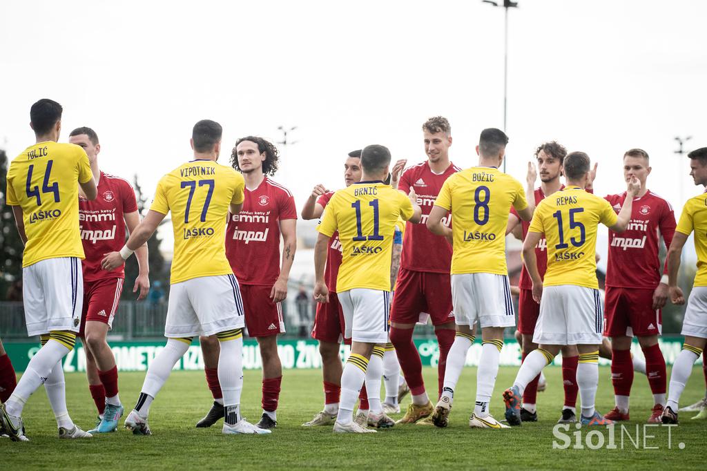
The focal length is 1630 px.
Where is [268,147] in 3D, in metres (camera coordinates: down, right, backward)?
(-0.94, -0.91, -17.53)

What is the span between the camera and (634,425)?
1689cm

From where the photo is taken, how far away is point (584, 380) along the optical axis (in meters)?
16.1

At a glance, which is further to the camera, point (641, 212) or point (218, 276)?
point (641, 212)

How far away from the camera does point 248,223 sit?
16781 mm

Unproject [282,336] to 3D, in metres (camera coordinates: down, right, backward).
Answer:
(3.31, -2.32, -53.53)

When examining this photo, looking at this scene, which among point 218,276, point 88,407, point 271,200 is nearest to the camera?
point 218,276

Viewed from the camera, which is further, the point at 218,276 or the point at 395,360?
the point at 395,360

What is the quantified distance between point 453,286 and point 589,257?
1409 mm

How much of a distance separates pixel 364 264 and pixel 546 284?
87.1 inches

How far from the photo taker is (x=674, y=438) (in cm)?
1423

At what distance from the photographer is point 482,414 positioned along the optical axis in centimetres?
1535

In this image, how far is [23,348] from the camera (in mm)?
42562

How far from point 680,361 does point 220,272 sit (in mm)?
5681

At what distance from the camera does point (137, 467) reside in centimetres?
1084

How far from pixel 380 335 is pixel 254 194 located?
287 cm

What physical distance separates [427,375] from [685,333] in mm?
22969

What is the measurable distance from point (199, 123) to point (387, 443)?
3.49 m

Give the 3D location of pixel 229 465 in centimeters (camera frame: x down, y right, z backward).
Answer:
(155, -83, -1099)

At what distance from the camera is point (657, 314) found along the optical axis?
18.1m

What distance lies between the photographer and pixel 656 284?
59.5 ft

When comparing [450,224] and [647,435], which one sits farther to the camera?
[450,224]

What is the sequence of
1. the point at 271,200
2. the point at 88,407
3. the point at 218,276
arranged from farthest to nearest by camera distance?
the point at 88,407
the point at 271,200
the point at 218,276
